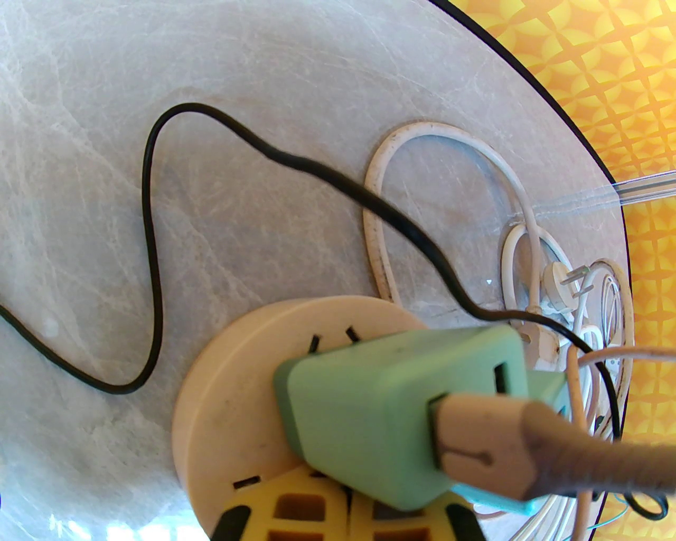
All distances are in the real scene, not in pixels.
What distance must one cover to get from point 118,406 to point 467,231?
0.575 feet

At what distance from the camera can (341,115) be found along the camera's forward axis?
5.55 inches

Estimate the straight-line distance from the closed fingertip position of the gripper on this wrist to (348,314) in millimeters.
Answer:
38

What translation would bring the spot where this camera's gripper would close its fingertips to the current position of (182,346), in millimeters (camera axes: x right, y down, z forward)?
(-43, -26, 9)

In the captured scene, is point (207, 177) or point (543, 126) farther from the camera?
point (543, 126)

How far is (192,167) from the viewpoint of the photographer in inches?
4.19

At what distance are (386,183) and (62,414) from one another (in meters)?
0.15

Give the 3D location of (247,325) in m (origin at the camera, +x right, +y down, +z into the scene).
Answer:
(-0.024, 0.011, 0.092)

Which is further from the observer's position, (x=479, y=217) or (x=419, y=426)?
(x=479, y=217)

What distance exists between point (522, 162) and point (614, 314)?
0.927 feet

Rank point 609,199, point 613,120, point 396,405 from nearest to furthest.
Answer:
1. point 396,405
2. point 613,120
3. point 609,199

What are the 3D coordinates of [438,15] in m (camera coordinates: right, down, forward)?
(0.076, -0.204, 0.201)

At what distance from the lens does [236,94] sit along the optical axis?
0.12m

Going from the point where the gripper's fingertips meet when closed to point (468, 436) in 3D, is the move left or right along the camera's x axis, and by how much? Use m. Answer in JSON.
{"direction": "right", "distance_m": 0.025}

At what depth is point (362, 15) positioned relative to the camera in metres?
0.16

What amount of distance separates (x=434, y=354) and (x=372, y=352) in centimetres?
1.8

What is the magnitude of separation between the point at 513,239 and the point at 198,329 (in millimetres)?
180

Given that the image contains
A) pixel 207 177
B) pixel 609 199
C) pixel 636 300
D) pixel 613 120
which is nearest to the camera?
pixel 207 177

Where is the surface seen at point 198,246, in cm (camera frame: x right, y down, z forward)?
(-4.4, -1.1, 10.6)

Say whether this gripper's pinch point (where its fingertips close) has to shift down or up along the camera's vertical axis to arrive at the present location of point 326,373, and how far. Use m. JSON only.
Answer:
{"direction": "up", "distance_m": 0.029}

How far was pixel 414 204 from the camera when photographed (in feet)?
0.52

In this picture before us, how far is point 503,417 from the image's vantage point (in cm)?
4.3

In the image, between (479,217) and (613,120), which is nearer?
(479,217)

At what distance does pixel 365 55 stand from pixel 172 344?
6.29 inches

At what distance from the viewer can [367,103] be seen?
0.15 meters

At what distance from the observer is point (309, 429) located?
69mm

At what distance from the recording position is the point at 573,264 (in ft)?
0.87
